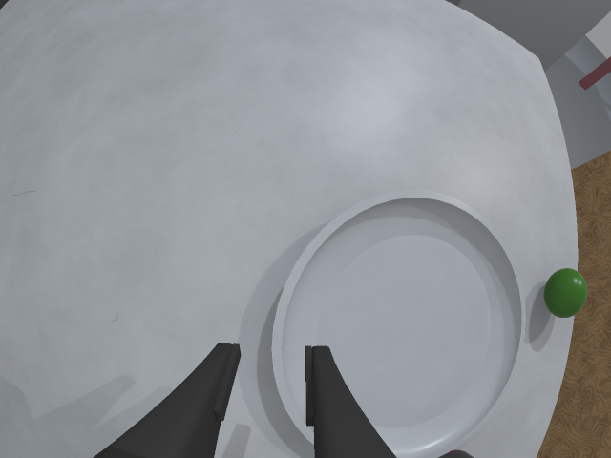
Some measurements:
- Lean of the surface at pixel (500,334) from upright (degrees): 67°
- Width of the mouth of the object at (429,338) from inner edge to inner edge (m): 0.16 m
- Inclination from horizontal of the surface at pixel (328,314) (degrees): 0°
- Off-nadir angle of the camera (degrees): 14°
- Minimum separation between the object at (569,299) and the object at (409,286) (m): 0.04 m
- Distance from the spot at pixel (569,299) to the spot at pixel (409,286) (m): 0.13 m
